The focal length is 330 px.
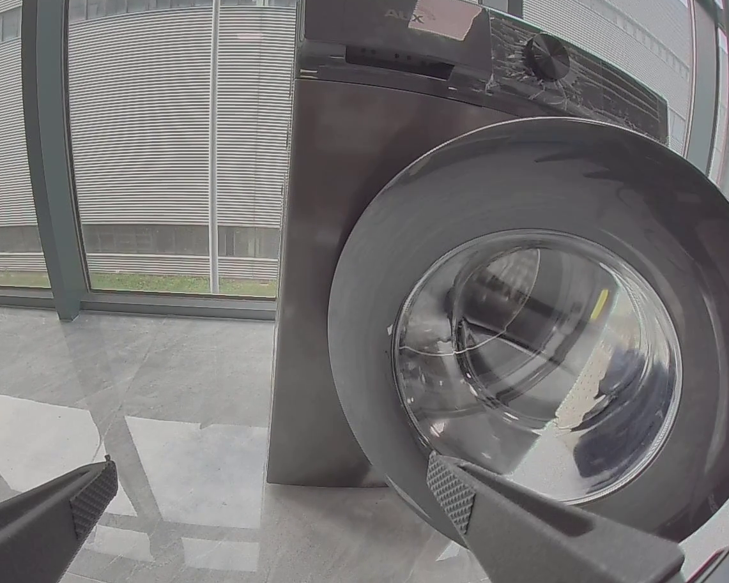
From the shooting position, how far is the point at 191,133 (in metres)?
0.92

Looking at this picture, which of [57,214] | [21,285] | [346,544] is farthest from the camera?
[21,285]

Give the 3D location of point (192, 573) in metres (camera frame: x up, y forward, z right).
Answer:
(-0.491, 0.407, -0.257)

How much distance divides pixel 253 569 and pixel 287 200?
1.984ft

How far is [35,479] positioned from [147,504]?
0.27 m

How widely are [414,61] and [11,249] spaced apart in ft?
5.02

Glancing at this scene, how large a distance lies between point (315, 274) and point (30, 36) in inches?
45.70

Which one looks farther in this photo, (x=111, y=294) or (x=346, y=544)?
(x=111, y=294)

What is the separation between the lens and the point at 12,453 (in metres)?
0.43

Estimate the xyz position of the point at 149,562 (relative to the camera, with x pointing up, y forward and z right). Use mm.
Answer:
(-483, 391, -335)

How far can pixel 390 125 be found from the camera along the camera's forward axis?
354 mm

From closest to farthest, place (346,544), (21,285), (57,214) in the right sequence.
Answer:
(346,544) → (57,214) → (21,285)

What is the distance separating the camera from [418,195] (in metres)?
0.36

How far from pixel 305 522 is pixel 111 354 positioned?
777 millimetres

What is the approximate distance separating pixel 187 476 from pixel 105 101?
1159 mm

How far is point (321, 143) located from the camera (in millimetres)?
349

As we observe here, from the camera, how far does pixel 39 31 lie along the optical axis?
0.52 metres

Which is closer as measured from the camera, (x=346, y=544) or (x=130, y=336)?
(x=346, y=544)

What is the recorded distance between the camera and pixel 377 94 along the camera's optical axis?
336 millimetres

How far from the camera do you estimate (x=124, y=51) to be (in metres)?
0.73

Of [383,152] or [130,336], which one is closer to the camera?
[383,152]

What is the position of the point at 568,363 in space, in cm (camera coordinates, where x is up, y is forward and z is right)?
(-11.3, 53.2, 34.3)

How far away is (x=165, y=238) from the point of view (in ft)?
3.42
